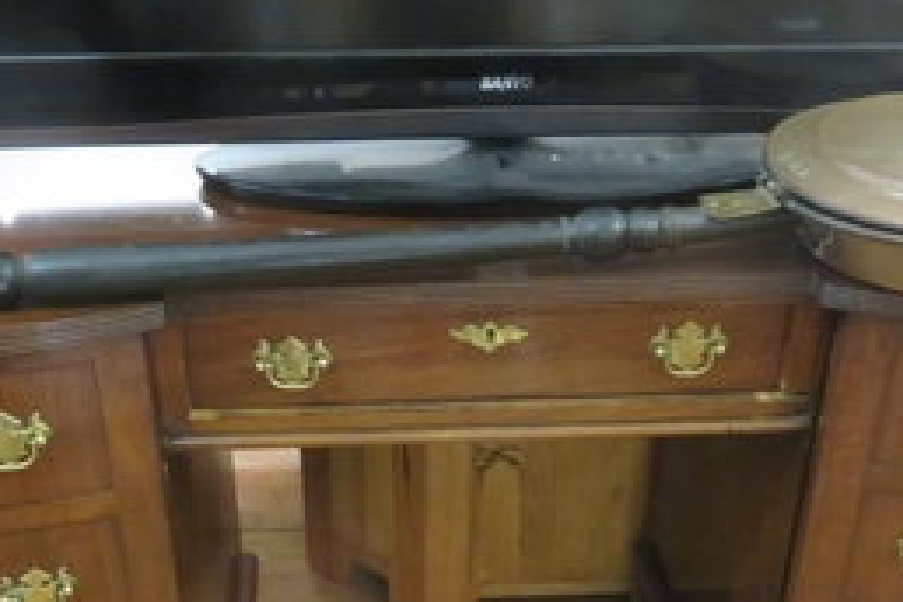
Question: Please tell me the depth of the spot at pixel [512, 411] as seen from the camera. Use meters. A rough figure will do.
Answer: It's 1.36 m away.

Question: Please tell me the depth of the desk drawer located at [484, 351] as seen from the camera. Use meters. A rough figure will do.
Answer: It's 1.33 m away.

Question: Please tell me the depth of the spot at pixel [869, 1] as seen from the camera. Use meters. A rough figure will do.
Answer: It's 1.41 m away.

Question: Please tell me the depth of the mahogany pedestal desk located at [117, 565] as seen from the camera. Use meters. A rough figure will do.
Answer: It's 1.37 m away.

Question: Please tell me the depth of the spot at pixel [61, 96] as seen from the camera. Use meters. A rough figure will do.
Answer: It's 1.38 m away.

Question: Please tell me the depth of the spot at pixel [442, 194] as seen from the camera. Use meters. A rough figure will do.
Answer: It's 1.35 m away.

